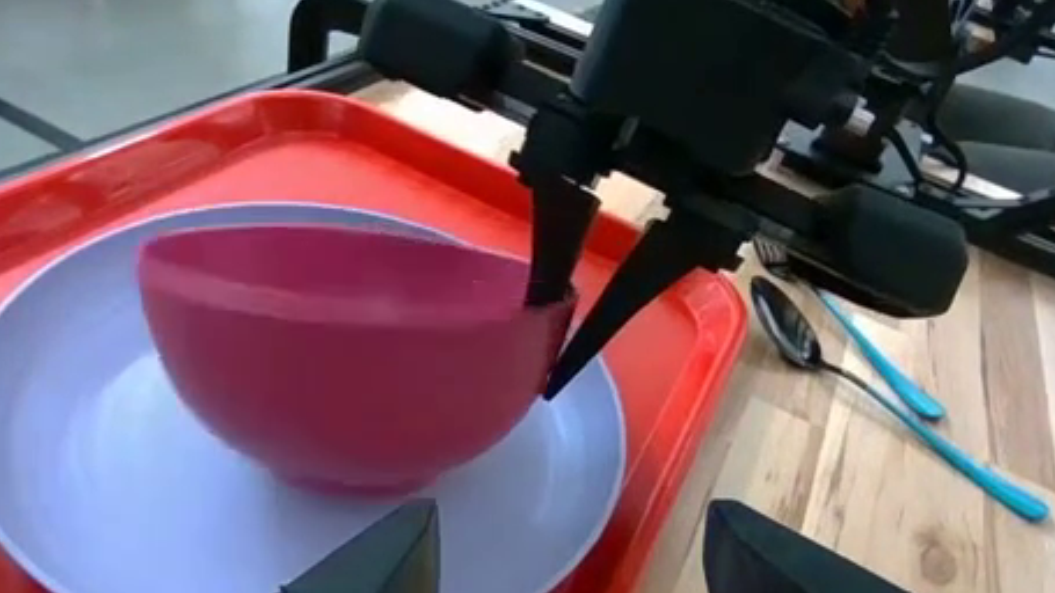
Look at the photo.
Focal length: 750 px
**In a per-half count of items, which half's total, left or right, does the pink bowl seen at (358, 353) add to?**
Left.

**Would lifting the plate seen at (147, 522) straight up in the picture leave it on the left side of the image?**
Yes.

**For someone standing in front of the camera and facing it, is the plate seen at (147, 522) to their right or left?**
Right.

